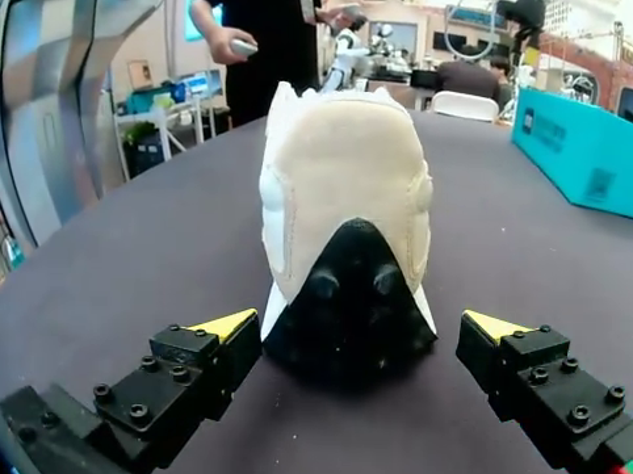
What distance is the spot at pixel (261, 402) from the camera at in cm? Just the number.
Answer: 11.6
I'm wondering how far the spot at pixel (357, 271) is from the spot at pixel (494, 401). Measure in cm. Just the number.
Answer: 6.5
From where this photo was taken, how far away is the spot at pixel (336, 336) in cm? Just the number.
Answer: 10.3
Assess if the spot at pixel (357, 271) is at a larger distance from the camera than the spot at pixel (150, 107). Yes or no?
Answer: No
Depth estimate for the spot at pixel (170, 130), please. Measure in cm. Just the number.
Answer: 179.6
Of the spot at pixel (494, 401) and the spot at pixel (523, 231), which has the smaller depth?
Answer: spot at pixel (494, 401)
